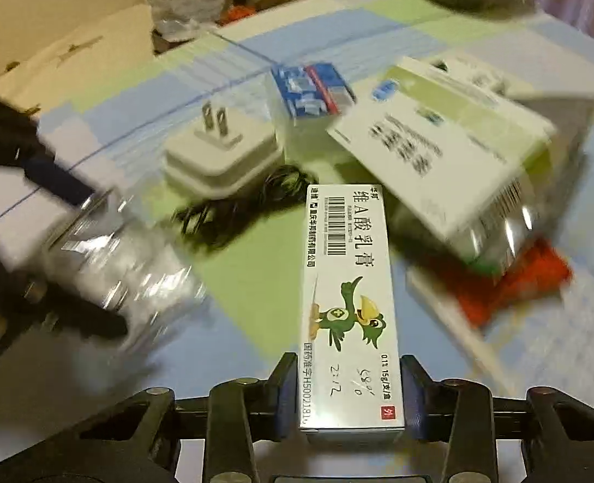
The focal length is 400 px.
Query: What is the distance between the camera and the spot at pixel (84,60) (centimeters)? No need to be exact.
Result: 101 centimeters or so.
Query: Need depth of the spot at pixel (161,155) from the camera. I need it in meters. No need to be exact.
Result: Roughly 0.27 meters from the viewpoint.
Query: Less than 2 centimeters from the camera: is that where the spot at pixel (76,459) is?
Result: No
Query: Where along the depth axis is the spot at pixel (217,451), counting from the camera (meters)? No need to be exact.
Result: Depth: 0.07 meters.
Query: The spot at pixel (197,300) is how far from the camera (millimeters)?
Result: Roughly 195 millimeters.
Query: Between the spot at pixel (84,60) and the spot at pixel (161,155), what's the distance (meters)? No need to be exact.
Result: 1.04 meters or so.
